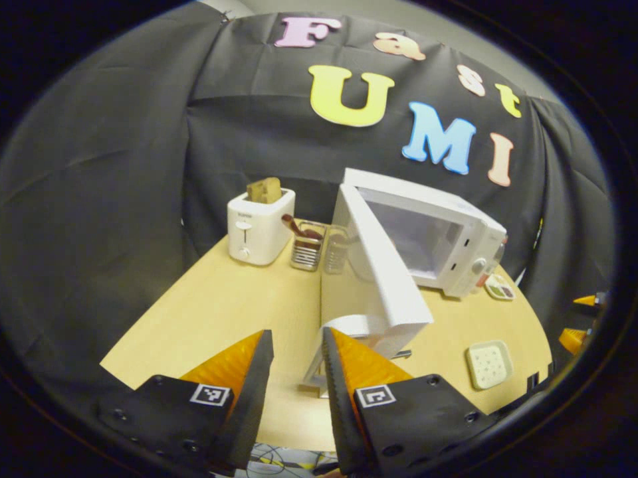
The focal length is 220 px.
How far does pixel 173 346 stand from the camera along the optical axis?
24.5 centimetres

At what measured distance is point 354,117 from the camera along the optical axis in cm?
72.1

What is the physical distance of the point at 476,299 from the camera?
20.16 inches

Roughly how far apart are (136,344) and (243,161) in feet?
2.683

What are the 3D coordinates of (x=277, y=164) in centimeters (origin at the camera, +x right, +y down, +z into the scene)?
(-16.5, -34.7, 81.0)

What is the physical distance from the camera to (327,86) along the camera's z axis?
0.647 meters

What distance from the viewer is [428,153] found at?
783 millimetres

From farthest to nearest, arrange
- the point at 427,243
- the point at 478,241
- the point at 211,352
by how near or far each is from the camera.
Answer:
the point at 427,243
the point at 478,241
the point at 211,352

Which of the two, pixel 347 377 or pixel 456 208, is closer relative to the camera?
pixel 347 377

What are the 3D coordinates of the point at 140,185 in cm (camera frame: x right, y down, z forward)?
(-61.6, -22.3, 52.3)

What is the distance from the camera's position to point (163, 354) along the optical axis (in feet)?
0.736

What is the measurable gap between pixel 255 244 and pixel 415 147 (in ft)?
2.600

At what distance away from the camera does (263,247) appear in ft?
1.658

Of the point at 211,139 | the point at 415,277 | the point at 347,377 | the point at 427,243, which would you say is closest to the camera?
the point at 347,377

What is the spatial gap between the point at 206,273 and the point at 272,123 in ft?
2.253

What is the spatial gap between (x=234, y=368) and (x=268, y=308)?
32.4cm

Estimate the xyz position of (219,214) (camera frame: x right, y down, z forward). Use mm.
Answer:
(-452, -130, 889)

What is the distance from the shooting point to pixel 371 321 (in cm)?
14.0

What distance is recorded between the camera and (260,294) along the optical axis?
42.7 centimetres

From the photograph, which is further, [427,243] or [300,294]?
[427,243]

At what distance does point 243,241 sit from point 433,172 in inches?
33.77

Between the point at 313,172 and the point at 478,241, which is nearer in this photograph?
the point at 478,241

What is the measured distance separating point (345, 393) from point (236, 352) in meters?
0.070
